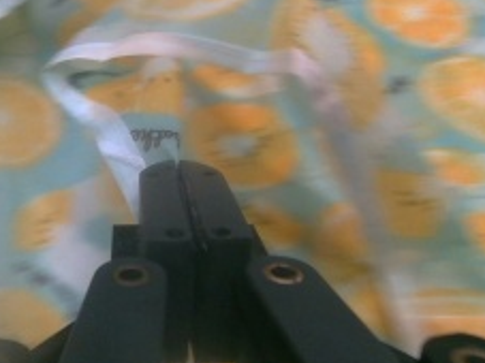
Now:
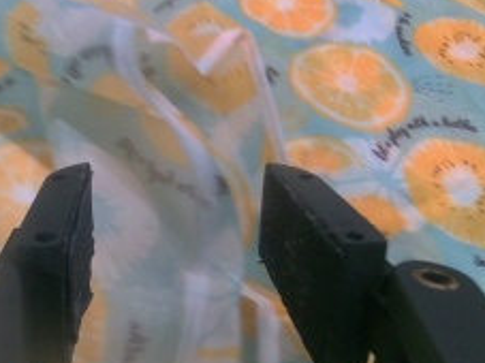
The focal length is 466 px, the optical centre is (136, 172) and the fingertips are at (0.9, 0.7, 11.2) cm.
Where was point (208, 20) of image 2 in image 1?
[333, 27]
